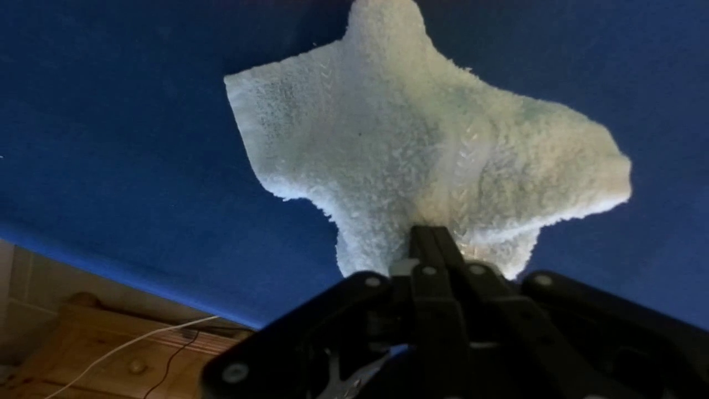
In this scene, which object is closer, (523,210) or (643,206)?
(523,210)

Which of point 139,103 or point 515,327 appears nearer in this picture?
point 515,327

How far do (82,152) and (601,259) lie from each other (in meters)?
0.364

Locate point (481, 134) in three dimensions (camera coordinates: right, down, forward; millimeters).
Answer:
(47, -26, 156)

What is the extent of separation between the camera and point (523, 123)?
0.515 feet

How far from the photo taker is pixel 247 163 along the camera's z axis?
260 mm

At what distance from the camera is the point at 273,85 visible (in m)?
0.222

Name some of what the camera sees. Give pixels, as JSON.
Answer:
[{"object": "cloth", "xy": [388, 127]}]

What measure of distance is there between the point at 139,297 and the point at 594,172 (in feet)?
4.787

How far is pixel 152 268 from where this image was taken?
11.20 inches

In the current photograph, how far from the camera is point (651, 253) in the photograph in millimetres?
304

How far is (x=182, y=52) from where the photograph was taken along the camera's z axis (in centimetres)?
23.5

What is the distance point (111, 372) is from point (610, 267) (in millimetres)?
1273

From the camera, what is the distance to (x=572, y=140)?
154 mm

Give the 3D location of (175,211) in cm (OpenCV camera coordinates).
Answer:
(-12.1, 0.6, 27.0)

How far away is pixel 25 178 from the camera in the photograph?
10.04 inches

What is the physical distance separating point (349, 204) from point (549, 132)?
8.5 cm

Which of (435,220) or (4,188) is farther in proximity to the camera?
(4,188)
